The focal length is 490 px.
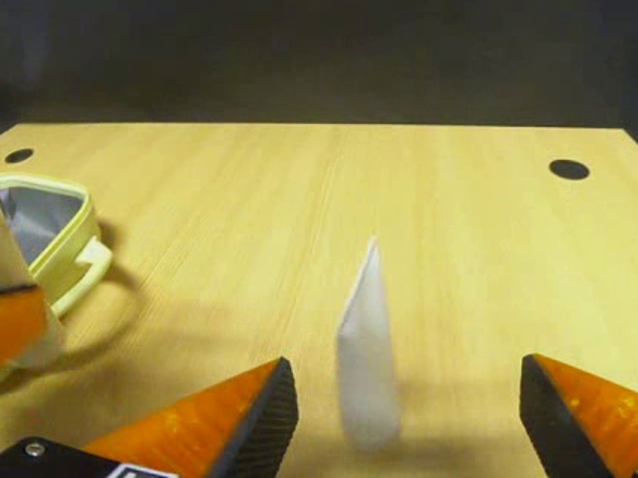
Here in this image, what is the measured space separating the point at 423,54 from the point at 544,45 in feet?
0.567

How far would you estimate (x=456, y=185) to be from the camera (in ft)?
1.788

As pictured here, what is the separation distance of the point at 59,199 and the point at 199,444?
46.2 centimetres

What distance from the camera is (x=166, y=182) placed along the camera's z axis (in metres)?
0.599

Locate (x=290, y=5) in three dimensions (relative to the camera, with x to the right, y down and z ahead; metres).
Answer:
(-0.047, -0.342, 0.558)

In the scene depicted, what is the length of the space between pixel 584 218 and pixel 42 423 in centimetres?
56.6

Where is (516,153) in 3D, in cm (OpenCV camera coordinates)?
(26.5, -12.6, 59.4)

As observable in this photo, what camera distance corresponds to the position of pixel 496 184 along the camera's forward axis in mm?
537

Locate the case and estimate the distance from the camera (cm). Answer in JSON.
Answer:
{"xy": [70, 241], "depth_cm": 39.4}

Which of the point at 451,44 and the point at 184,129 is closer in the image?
the point at 451,44

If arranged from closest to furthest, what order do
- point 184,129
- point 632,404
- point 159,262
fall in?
point 632,404, point 159,262, point 184,129

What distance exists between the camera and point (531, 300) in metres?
0.385

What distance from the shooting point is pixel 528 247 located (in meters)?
0.443

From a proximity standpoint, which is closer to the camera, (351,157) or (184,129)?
(351,157)

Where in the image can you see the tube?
[368, 353]

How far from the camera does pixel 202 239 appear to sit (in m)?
0.499

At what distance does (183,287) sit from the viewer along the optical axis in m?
0.439

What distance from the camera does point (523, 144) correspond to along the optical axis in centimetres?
61.3

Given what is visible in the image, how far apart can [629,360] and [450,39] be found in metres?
0.496
